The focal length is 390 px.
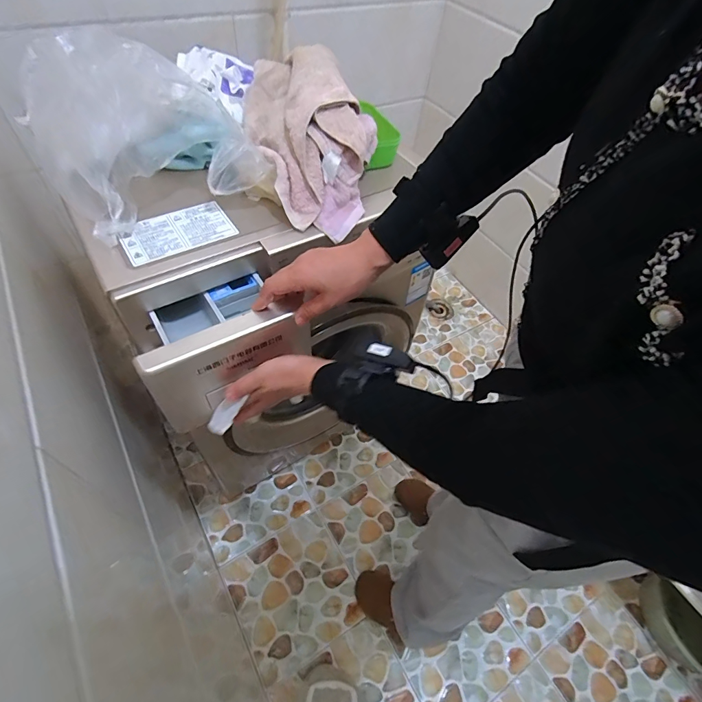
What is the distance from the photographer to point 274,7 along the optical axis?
1019 mm

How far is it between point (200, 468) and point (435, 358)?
90.9 cm

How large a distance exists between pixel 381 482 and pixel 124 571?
2.387 feet

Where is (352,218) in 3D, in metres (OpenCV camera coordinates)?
(0.003, -0.205, 0.608)

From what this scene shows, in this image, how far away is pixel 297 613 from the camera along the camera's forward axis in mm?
1005

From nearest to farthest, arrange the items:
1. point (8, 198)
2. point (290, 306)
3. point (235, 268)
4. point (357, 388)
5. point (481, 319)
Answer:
1. point (357, 388)
2. point (290, 306)
3. point (235, 268)
4. point (8, 198)
5. point (481, 319)

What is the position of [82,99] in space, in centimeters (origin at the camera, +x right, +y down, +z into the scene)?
(-35.2, -33.0, 51.4)

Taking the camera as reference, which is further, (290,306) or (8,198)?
(8,198)

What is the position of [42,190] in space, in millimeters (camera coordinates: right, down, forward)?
(-845, -440, 1077)

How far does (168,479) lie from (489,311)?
137.3cm

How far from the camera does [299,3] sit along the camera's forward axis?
3.443ft

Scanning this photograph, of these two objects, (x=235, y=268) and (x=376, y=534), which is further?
(x=376, y=534)

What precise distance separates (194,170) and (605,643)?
1447 mm

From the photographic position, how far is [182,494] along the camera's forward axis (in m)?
1.166

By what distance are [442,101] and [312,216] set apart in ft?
4.312

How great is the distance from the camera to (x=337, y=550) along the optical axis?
110.1 cm

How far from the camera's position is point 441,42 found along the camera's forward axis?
4.600ft

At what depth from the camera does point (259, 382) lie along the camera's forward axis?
47.8cm

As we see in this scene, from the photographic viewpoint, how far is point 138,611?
3.186 ft

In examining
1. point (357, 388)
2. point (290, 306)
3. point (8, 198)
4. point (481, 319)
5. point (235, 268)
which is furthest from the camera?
point (481, 319)

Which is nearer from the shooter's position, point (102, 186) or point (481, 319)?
point (102, 186)

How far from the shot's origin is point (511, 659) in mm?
973

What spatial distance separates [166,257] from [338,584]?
0.936 meters
